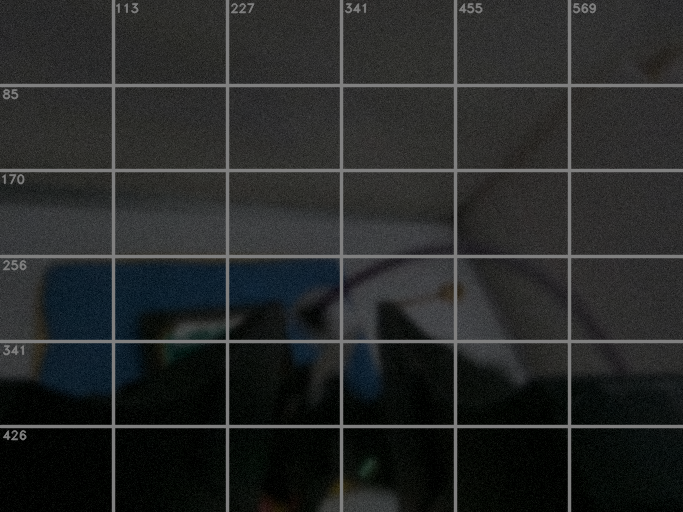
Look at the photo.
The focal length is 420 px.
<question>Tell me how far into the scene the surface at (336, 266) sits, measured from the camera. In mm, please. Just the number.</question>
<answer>781</answer>
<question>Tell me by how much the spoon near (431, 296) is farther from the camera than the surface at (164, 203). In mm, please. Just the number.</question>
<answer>188</answer>
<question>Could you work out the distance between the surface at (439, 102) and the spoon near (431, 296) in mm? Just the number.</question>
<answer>382</answer>
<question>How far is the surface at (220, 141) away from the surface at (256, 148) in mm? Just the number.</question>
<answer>62</answer>
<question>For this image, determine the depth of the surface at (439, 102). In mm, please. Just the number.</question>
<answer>733</answer>
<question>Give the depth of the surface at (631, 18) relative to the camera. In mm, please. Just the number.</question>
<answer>714</answer>
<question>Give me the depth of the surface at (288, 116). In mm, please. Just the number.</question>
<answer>651</answer>
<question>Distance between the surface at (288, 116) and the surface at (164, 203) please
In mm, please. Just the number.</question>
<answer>252</answer>
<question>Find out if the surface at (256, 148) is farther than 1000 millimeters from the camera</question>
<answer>No.</answer>
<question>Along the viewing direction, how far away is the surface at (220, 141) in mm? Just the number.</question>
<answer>650</answer>
